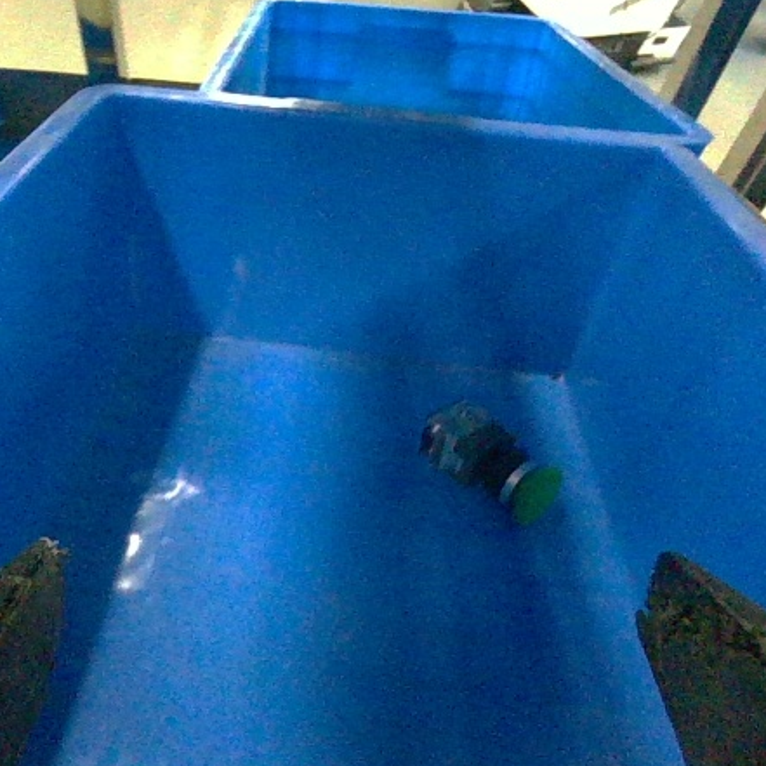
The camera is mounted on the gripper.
A ruler laid along the green button would read about 8.3cm.
The green button has a width of 3.8cm.
